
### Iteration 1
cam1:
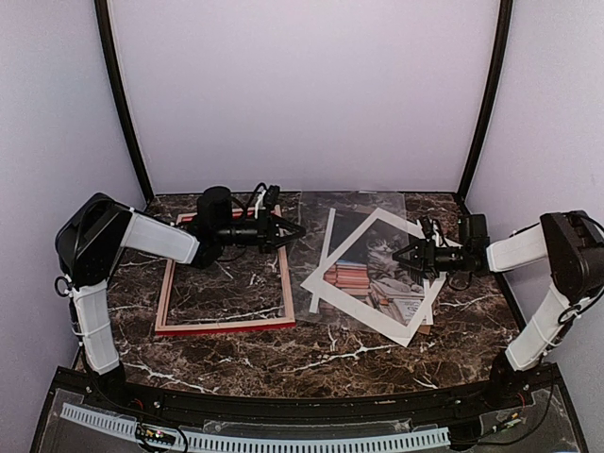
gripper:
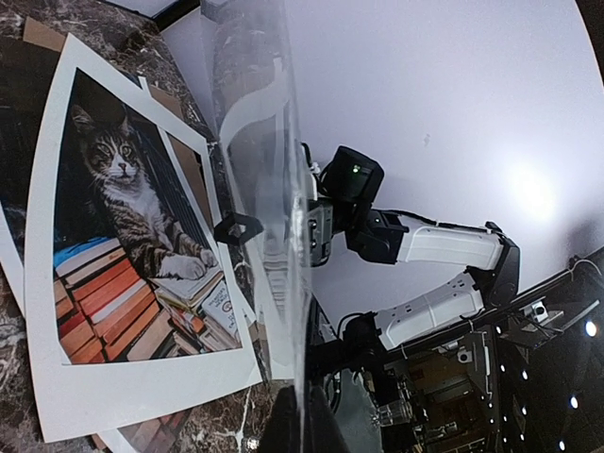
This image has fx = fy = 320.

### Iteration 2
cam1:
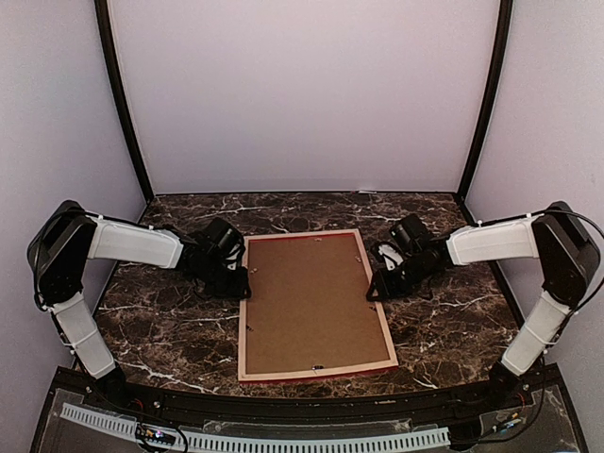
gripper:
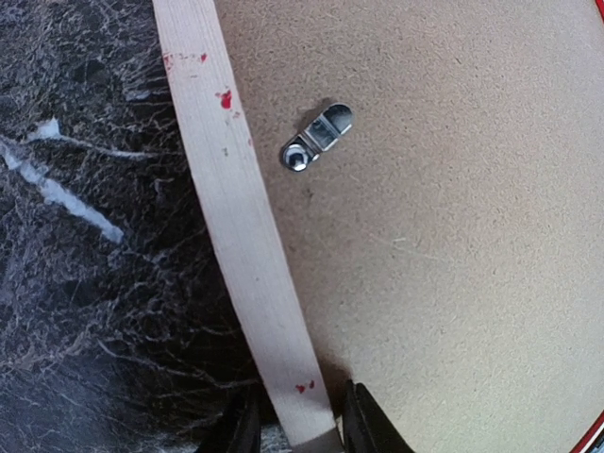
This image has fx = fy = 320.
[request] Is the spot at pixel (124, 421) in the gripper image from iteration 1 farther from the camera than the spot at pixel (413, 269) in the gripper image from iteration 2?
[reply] yes
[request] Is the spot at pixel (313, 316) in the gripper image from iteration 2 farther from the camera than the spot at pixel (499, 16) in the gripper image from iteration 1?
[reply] no
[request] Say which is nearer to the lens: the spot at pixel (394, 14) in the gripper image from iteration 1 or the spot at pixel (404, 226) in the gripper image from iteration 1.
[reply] spot at pixel (404, 226) in the gripper image from iteration 1
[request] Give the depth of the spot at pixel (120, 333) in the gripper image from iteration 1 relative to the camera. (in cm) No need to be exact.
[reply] 23
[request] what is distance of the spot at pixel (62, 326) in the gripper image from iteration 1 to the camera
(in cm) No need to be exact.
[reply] 18
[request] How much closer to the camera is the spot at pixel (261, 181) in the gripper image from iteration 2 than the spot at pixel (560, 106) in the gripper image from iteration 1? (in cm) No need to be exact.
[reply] 47
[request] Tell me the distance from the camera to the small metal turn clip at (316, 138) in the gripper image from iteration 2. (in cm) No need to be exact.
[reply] 9
